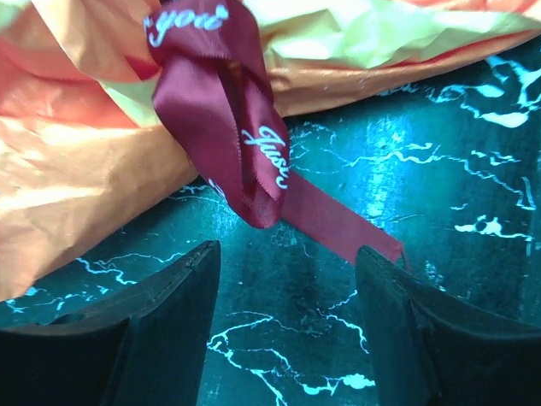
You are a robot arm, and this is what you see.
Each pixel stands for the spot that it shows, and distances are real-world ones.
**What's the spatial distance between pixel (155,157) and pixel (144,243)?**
I get 0.076 m.

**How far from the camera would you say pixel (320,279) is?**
Pixel (320,279) sits about 0.209 m away.

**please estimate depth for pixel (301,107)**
About 0.179 m.

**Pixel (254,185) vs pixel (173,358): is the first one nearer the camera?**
no

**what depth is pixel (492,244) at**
It's roughly 0.204 m from the lens.

